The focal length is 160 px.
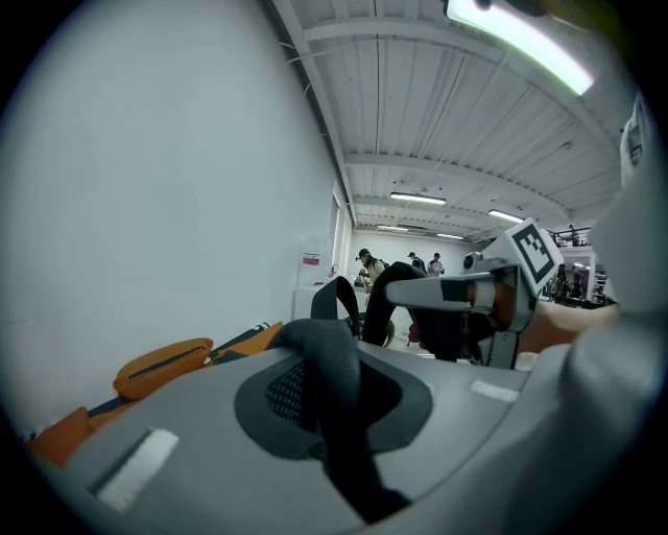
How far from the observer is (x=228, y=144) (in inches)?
21.96

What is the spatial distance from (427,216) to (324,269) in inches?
181.31

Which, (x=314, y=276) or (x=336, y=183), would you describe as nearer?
(x=314, y=276)

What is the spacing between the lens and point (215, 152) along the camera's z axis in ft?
1.66

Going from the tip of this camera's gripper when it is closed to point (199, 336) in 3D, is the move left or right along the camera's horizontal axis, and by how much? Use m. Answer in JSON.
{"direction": "left", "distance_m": 0.582}

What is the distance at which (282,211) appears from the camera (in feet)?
3.75

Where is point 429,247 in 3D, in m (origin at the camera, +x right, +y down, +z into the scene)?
(3.356, -0.627, 4.913)

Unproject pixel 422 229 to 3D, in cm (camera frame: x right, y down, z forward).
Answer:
(300.1, -119.9, 477.1)

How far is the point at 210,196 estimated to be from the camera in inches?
21.43

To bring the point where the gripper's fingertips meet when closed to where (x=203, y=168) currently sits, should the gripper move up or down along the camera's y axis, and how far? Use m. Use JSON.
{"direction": "up", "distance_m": 0.448}

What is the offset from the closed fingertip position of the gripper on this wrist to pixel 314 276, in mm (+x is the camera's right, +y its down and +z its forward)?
(-168, 49, 1329)

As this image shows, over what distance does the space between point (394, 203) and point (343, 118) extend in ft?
9.05

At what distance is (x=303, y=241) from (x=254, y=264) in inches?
30.25

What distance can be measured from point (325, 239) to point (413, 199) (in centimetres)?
259.9

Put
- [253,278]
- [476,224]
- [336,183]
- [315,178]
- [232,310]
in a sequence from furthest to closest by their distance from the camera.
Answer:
[476,224] > [336,183] > [315,178] > [253,278] > [232,310]

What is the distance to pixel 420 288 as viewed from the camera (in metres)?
0.13

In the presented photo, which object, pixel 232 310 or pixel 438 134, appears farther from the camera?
pixel 438 134

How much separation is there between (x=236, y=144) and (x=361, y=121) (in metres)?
1.81

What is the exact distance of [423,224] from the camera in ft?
15.23

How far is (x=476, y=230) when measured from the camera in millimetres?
4215

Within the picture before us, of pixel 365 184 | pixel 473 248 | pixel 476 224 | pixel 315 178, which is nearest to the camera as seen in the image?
pixel 315 178

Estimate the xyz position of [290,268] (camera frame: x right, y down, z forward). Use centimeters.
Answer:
(-36.9, 2.4, 137.5)

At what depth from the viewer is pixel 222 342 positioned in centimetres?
66.1

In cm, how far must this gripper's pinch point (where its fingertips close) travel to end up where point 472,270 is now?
17.7

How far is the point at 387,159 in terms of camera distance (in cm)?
217.4

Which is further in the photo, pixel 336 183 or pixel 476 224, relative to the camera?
pixel 476 224

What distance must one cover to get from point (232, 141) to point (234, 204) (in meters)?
0.32
